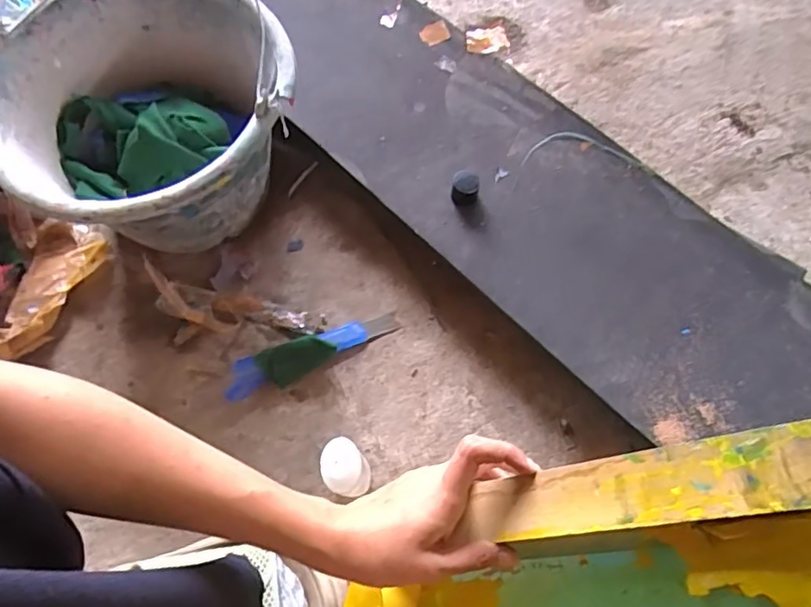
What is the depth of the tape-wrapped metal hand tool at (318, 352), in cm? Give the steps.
Opposite edges: (229, 383), (400, 325)
True size across the view ≈ 16.4 cm
Size in the image = √((400 - 229)² + (383 - 325)²) = 181 px
Focal length ≈ 580 px
Distance = focal length · true size / size in the image = 580 · 16.4 / 181 = 52.6 cm
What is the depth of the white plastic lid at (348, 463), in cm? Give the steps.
Opposite edges: (345, 436), (345, 497)
True size across the view ≈ 4.4 cm
Size in the image = 497 - 436 = 61 px
Distance = focal length · true size / size in the image = 580 · 4.4 / 61 = 41.8 cm
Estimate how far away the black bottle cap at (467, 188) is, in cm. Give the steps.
Opposite edges: (465, 170), (465, 206)
True size across the view ≈ 3.4 cm
Size in the image = 206 - 170 = 36 px
Distance = focal length · true size / size in the image = 580 · 3.4 / 36 = 54.8 cm
